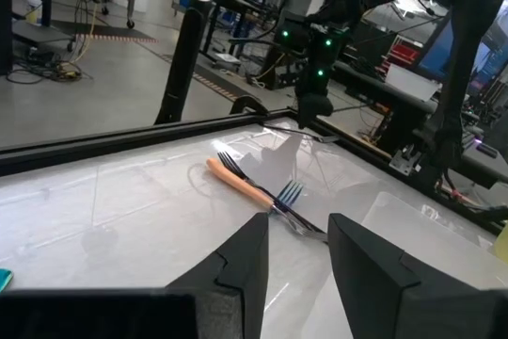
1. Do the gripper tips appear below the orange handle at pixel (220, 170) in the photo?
Yes.
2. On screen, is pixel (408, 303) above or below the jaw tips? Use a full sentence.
Pixel (408, 303) appears below the jaw tips in the picture.
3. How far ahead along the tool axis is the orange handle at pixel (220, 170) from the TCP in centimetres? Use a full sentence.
Looking down the gripper's axis, the fingertips are behind the orange handle at pixel (220, 170) by 29.1 cm.
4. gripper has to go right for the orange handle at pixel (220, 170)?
No
